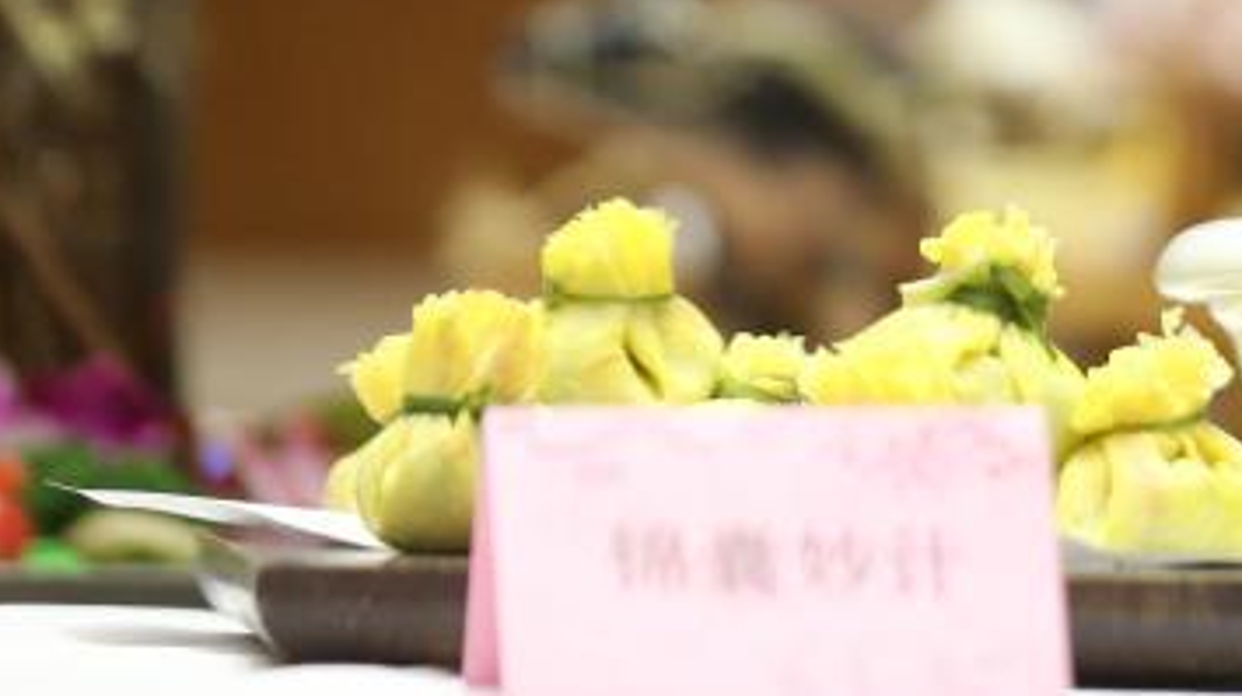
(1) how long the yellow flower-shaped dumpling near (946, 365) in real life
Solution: 0.05 metres
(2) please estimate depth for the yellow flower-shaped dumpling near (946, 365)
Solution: 1.26 metres
